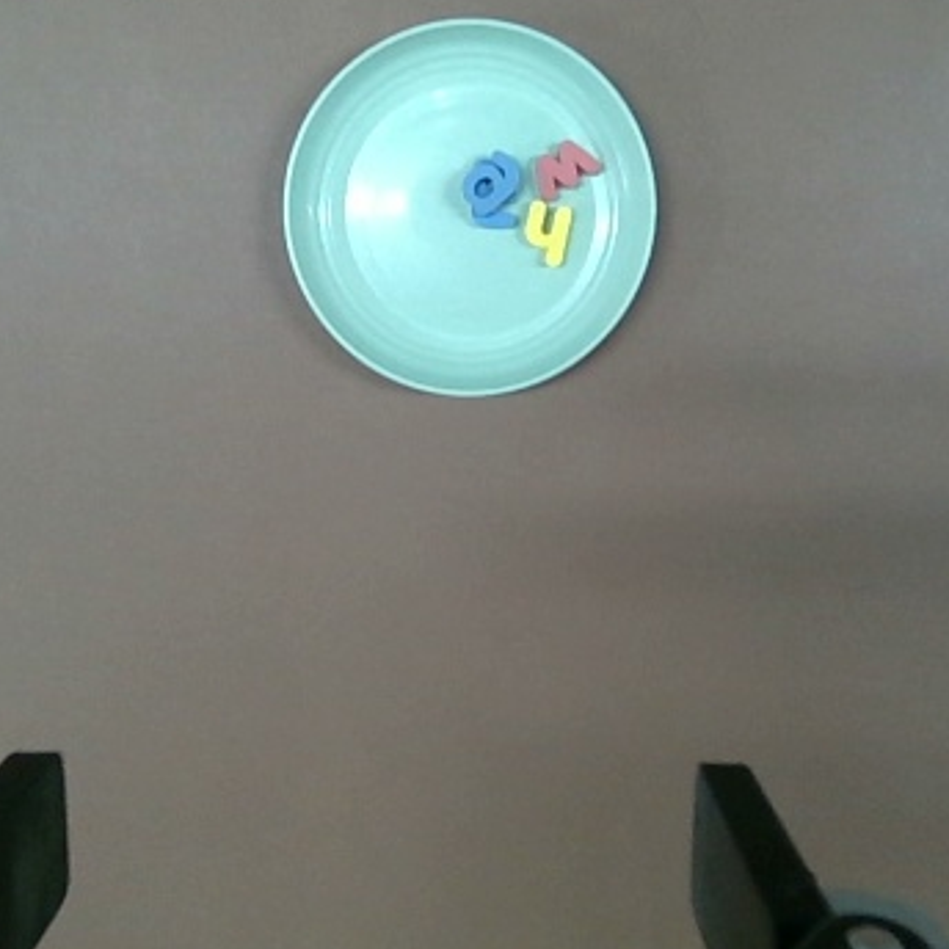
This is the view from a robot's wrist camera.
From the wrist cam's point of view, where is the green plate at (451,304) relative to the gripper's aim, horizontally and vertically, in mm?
Right: 10 mm, up: 83 mm
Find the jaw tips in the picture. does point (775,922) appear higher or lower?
Lower
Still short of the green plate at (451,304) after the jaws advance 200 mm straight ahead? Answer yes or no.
Yes
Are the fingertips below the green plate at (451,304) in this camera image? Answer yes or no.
Yes
